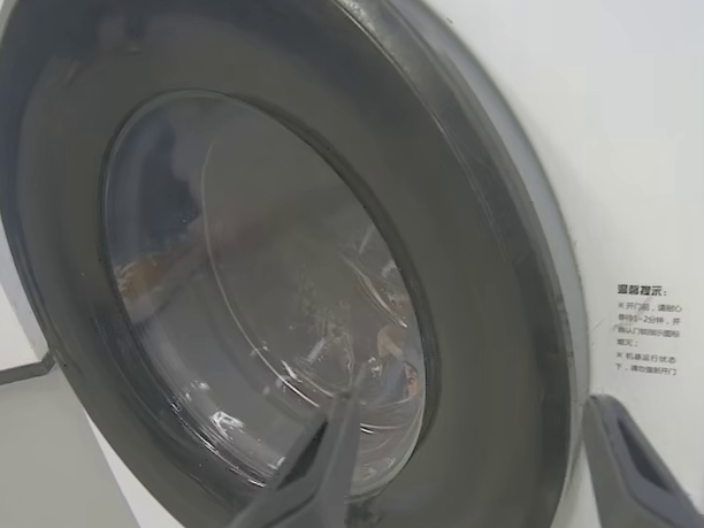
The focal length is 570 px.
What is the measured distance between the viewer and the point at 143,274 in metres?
0.469

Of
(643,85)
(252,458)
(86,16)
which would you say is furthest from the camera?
(252,458)

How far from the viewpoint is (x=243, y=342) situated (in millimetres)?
468

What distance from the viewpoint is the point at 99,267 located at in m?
0.469

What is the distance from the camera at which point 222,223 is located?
427 mm

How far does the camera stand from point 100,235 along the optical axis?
1.489 ft

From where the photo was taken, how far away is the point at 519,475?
247 mm

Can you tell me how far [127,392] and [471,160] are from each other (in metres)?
0.388

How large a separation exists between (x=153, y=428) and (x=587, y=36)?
434 millimetres

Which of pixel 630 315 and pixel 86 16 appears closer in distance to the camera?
pixel 630 315

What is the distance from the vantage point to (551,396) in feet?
0.736

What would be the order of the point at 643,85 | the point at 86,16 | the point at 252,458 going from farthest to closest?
1. the point at 252,458
2. the point at 86,16
3. the point at 643,85

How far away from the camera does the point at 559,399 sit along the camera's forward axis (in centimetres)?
22.4

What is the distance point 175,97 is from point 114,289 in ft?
0.616

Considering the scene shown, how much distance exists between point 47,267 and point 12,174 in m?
0.072

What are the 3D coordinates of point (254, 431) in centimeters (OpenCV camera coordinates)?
(-7.8, 13.8, 46.9)

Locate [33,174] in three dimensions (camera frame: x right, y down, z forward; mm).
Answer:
(-217, -60, 437)

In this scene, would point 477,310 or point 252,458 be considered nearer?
point 477,310

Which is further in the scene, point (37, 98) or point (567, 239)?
point (37, 98)

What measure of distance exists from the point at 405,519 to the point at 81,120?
1.052 ft

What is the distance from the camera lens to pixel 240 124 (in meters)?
0.373

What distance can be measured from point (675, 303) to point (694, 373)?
0.034 m

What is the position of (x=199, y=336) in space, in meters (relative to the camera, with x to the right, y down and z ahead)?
(-0.121, 0.060, 0.479)
